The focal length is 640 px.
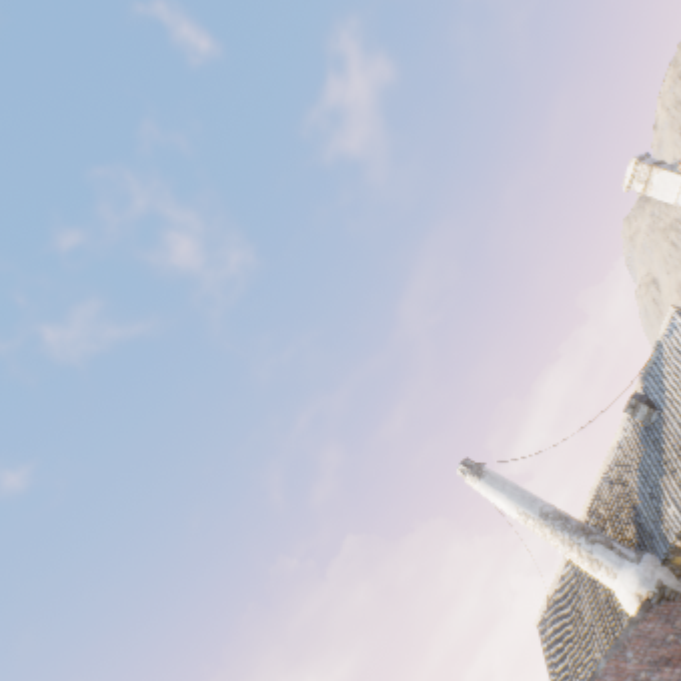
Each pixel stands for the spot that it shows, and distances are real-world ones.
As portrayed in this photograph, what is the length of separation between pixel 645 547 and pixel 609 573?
4.49ft

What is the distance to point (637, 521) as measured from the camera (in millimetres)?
17255

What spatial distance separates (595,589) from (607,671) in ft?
20.1

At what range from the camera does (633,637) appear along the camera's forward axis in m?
14.3

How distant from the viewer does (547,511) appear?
17639 mm

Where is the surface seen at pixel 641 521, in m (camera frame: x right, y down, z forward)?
(8.66, 5.15, 16.98)

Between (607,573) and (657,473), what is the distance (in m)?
3.05

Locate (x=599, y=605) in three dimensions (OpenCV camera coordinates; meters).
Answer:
(8.21, 8.28, 18.71)

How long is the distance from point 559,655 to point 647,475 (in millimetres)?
8200

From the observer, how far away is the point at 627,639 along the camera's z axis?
14.3m

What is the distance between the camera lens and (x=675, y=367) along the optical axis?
16.5 metres

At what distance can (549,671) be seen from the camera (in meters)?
21.7

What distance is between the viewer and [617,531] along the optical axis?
1834 cm

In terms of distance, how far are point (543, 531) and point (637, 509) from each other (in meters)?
2.78

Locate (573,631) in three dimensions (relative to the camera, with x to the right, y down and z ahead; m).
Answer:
(7.97, 9.77, 20.19)

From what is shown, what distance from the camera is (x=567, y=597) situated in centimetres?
2111

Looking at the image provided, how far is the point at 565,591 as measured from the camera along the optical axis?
21451mm
